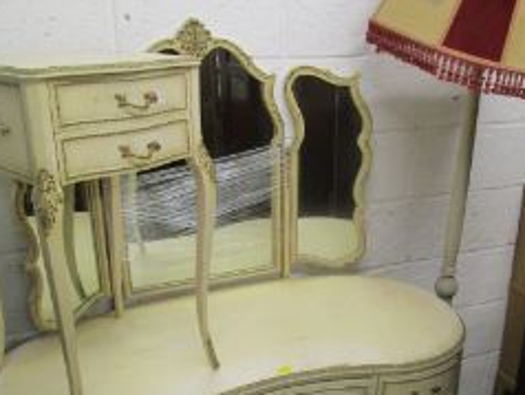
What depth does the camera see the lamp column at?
6.6 feet
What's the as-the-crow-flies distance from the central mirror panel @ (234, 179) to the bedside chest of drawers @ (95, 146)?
1.8 feet
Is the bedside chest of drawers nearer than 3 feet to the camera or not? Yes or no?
no
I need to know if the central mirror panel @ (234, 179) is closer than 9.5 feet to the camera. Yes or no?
yes
